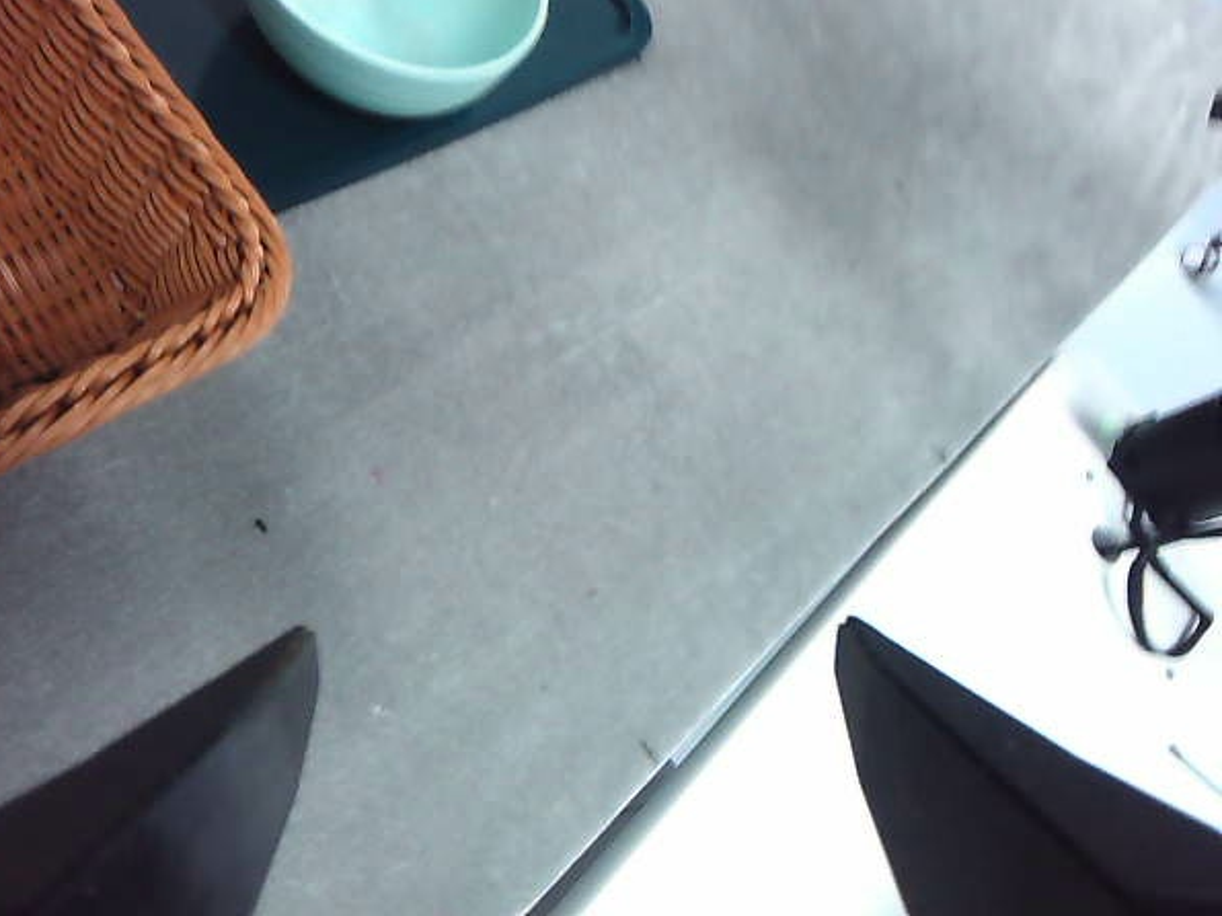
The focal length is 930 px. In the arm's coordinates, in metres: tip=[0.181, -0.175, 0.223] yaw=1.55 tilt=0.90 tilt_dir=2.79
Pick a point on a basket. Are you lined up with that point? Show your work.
Basket: at (134, 263)
Where the gripper would land if lowered straight down: (339, 796)
Error right in the picture ≈ -0.088 m
Error up in the picture ≈ 0.155 m
Picture right, in the arm's axes = (cos(yaw), sin(yaw)) = (cos(1.55), sin(1.55)) = (0.021, 1.000)
Picture up, in the arm's axes = (-sin(yaw), cos(yaw)) = (-1.000, 0.021)
Move = error right × picture right + error up × picture up = -0.088 × (0.021, 1.000) + 0.155 × (-1.000, 0.021) = (-0.157, -0.085) m
Target = tip + move = (0.181, -0.175) + (-0.157, -0.085) = (0.024, -0.260) m
Length of the move = √((-0.157)² + (-0.085)²) = 0.179 m
Lined up (within 0.02 m)? 0.179 ≥ 0.02, so no
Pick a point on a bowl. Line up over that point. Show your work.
Bowl: at (403, 23)
Where the gripper would land if lowered straight down: (339, 796)
Error right in the picture ≈ -0.011 m (measured in the arm's xy plane; from this camera angle, the point appears right of the landing spot)
Error up in the picture ≈ 0.312 m
Picture right, in the arm's axes = (cos(yaw), sin(yaw)) = (cos(1.55), sin(1.55)) = (0.021, 1.000)
Picture up, in the arm's axes = (-sin(yaw), cos(yaw)) = (-1.000, 0.021)
Move = error right × picture right + error up × picture up = -0.011 × (0.021, 1.000) + 0.312 × (-1.000, 0.021) = (-0.312, -0.004) m
Target = tip + move = (0.181, -0.175) + (-0.312, -0.004) = (-0.131, -0.179) m
Length of the move = √((-0.312)² + (-0.004)²) = 0.312 m
Lined up before the move (within 0.02 m)? 0.312 ≥ 0.02, so no
